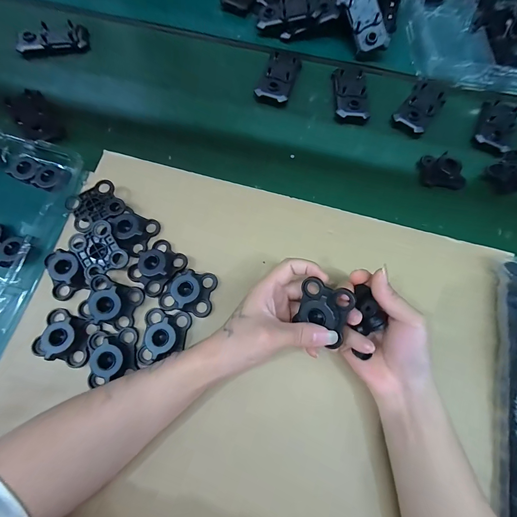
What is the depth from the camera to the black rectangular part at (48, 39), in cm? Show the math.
Edge pixels: (17, 41), (89, 35)
True span across the view ≈ 11.8 cm
Span in the image = √((89 - 17)² + (41 - 35)²) = 72 px
Focal length ≈ 270 px
Distance = focal length × true span / span in the image = 270 × 11.8 / 72 = 44.2 cm
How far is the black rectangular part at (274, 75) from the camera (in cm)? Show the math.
Edge pixels: (288, 52), (267, 103)
True span across the view ≈ 8.8 cm
Span in the image = √((288 - 267)² + (103 - 52)²) = 55 px
Distance = focal length × true span / span in the image = 270 × 8.8 / 55 = 43.2 cm
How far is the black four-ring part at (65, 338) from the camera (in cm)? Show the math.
Edge pixels: (37, 337), (86, 364)
True span across the view ≈ 5.9 cm
Span in the image = √((86 - 37)² + (364 - 337)²) = 56 px
Distance = focal length × true span / span in the image = 270 × 5.9 / 56 = 28.4 cm
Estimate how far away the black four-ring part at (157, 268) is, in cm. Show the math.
Edge pixels: (184, 255), (146, 294)
True span across the view ≈ 6.3 cm
Span in the image = √((184 - 146)² + (294 - 255)²) = 54 px
Distance = focal length × true span / span in the image = 270 × 6.3 / 54 = 31.5 cm
